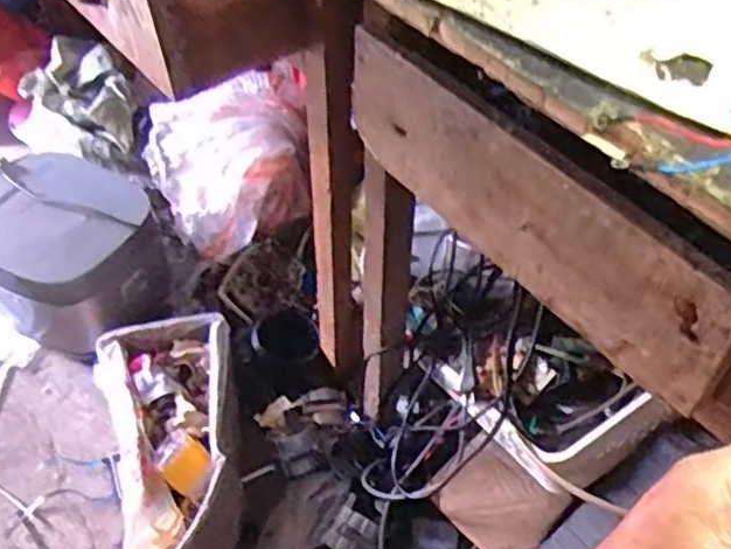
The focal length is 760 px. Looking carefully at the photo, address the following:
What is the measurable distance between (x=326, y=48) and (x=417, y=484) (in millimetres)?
549

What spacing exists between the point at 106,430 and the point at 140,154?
17.89 inches

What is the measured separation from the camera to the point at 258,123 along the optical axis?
1297 mm

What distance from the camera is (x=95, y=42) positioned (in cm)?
144.2

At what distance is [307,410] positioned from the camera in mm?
1187

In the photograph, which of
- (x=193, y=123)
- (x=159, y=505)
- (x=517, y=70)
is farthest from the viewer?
(x=193, y=123)

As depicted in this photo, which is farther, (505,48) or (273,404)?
(273,404)

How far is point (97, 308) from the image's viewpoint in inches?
49.37

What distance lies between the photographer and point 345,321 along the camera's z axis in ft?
3.88

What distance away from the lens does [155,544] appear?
99.6cm

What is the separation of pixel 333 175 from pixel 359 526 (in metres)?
0.49

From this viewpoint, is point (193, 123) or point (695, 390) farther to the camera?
point (193, 123)

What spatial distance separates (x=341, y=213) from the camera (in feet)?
3.30

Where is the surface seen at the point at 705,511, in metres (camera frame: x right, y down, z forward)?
(0.141, 0.098, 0.309)

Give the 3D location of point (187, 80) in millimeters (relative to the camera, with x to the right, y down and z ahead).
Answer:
(-184, -201, 807)

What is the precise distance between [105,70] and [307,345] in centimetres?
64.3

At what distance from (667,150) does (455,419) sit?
588mm

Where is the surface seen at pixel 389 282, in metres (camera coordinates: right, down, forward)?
(0.031, 0.010, 0.961)

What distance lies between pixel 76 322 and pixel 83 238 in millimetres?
184

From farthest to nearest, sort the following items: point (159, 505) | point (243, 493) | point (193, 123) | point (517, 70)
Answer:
1. point (193, 123)
2. point (243, 493)
3. point (159, 505)
4. point (517, 70)

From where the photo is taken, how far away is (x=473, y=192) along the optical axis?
2.073 feet

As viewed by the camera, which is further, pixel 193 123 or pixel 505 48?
pixel 193 123

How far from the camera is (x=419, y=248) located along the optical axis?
3.622 ft
